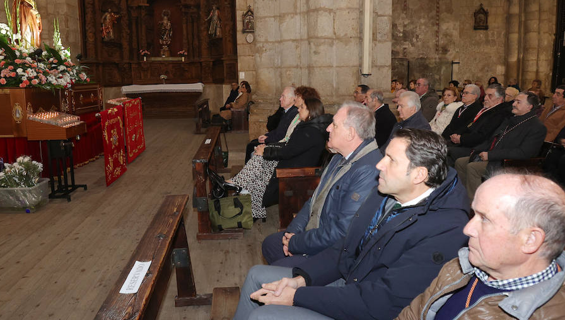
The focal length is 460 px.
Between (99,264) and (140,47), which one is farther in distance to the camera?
(140,47)

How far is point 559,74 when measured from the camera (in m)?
13.4

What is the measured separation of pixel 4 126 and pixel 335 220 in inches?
184

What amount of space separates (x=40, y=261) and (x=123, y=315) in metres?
2.45

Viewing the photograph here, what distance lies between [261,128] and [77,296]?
4.10m

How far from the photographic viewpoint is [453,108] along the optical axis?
5.92 m

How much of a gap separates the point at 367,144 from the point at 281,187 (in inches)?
47.9

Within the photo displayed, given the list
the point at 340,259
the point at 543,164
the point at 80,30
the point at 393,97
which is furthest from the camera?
the point at 80,30

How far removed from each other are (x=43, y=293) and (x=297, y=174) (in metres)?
1.98

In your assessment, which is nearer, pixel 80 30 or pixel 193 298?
pixel 193 298

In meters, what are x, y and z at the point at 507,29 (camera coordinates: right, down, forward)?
(6.64, -3.87, 13.58)

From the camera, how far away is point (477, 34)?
44.5 feet

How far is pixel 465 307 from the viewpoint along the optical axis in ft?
4.30

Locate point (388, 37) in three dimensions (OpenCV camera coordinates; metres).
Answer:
(1.55, -1.80, 6.73)

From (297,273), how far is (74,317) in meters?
1.61

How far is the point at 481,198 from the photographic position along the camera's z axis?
49.4 inches

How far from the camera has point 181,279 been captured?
9.84 ft

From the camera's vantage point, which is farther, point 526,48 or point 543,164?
point 526,48

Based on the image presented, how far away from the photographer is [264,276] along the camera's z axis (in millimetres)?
2197

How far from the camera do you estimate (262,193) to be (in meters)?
4.45

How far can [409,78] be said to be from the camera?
13.4 meters

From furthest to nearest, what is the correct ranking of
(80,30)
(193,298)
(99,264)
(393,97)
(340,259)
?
(80,30) > (393,97) > (99,264) > (193,298) > (340,259)

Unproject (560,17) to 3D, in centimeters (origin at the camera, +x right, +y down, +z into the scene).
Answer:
(806, -413, 1334)
